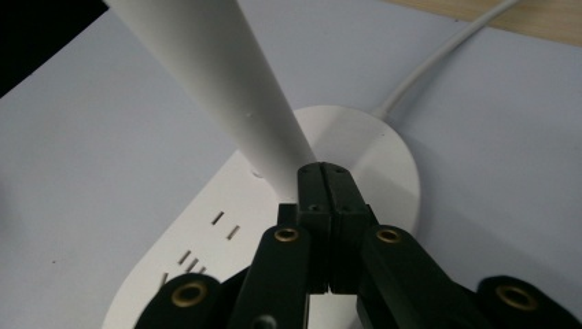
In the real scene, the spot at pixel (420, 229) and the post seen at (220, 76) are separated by 12.0 centimeters, point to point.
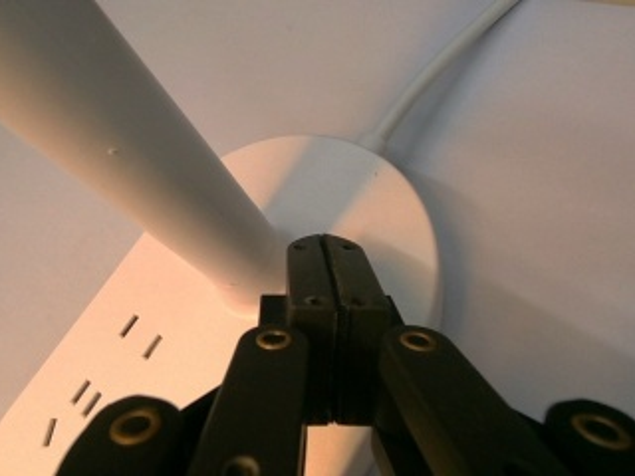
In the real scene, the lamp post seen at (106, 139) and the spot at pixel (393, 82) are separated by 14.3 centimeters, point to point.
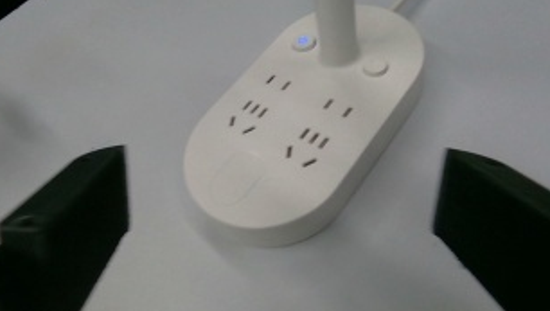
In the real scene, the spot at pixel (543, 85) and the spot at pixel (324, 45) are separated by 13.1 centimeters, point to point.
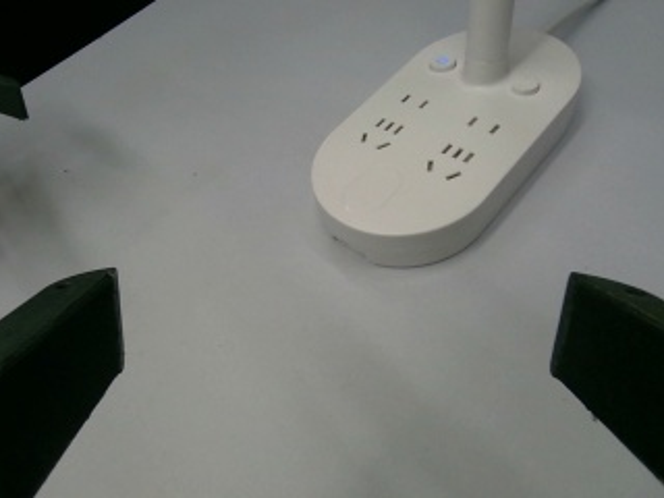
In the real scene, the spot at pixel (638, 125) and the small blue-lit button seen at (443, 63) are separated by 11.2 centimeters, point to point.
